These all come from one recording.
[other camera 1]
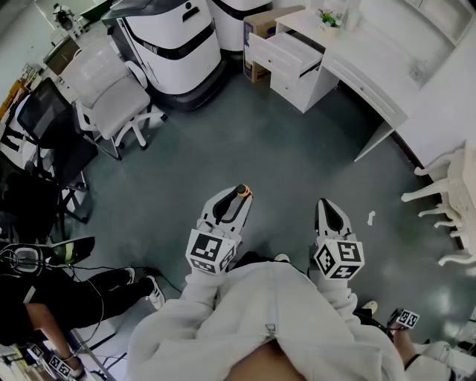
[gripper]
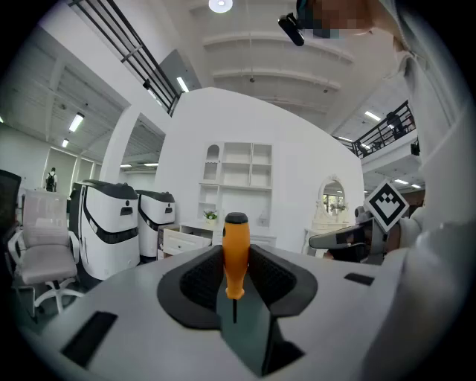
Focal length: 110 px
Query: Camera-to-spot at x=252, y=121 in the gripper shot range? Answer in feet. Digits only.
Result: 5.8
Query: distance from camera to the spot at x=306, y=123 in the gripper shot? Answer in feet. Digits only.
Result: 5.5
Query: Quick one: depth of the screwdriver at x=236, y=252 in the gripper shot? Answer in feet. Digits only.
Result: 0.3
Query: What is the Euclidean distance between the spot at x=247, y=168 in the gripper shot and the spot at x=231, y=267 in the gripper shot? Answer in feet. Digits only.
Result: 5.1
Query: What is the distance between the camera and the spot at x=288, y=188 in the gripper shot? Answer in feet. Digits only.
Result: 5.1
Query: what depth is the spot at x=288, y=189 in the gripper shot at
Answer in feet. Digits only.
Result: 5.1
